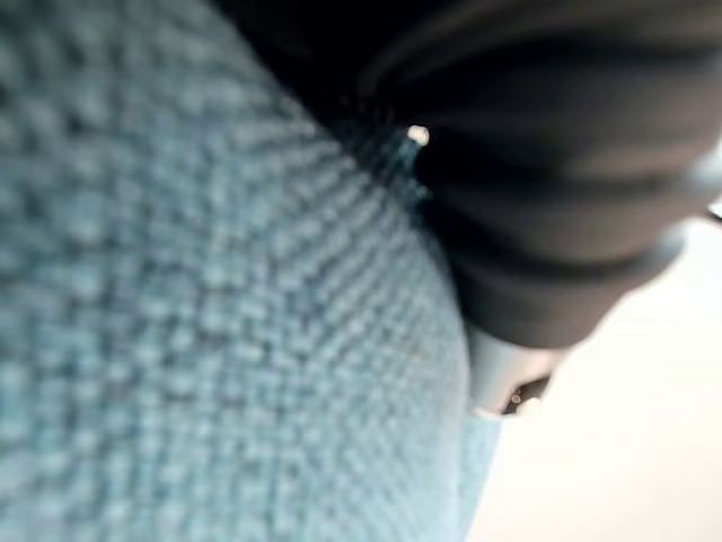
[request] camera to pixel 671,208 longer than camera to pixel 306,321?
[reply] no
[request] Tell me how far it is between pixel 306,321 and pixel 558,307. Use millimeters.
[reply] ~73 millimetres
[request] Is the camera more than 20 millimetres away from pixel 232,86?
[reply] yes
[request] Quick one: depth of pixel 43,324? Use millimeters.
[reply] ~41 millimetres
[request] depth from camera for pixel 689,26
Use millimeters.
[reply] ~50 millimetres
